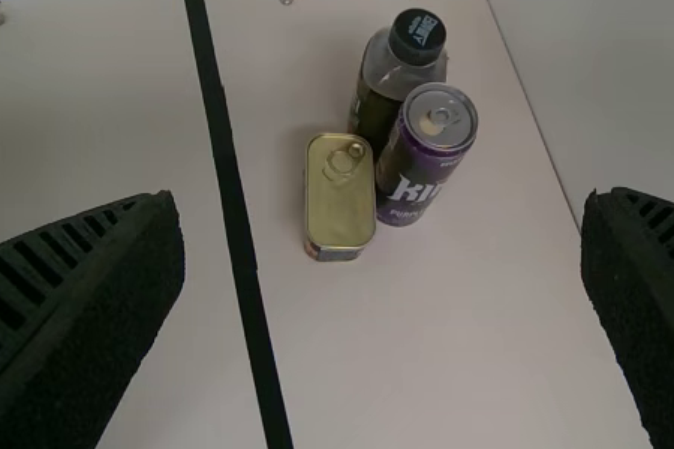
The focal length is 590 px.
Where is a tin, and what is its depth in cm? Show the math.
Position in the image: (340, 202)
Edges: (304, 197), (375, 197)
Span in the image = 375 - 304 = 71 px
Real span ~ 5.7 cm
Distance from the camera = focal length * real span / span in the image = 590 * 5.7 / 71 = 47.4 cm
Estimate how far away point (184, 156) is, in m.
0.51
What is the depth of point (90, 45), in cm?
52.9
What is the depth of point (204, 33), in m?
0.56
